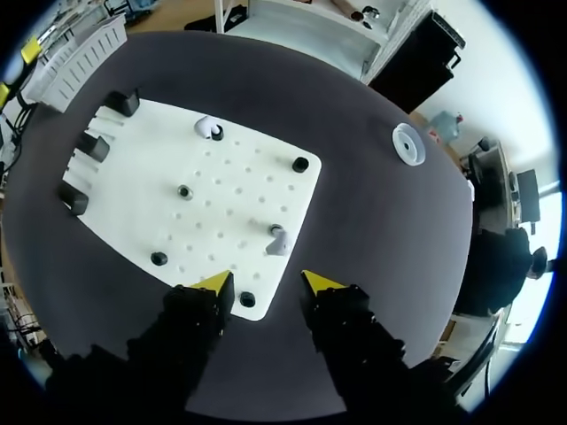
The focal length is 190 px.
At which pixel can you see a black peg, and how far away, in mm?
[219,135], 154 mm

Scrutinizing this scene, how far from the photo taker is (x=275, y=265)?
0.496 ft

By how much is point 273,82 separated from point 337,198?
155 mm

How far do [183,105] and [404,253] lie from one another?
12.08 inches

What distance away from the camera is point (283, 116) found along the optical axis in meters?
0.182

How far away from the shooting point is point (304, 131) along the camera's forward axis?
18.3 centimetres

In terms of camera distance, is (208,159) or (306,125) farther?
(306,125)

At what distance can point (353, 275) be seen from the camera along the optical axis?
166 millimetres

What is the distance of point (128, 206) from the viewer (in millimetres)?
138

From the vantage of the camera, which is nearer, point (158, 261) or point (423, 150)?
point (158, 261)

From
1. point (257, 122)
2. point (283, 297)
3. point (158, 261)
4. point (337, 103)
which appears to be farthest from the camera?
point (337, 103)

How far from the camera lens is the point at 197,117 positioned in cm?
16.2

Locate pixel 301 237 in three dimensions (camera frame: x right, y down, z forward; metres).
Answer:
(0.026, 0.028, 0.164)

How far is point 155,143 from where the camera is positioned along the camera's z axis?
0.151 metres

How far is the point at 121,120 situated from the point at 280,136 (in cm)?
18.9

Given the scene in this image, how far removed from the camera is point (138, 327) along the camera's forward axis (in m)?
0.124

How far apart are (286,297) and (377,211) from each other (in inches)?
5.14

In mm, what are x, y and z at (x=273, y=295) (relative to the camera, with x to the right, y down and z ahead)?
(1, 75, 147)
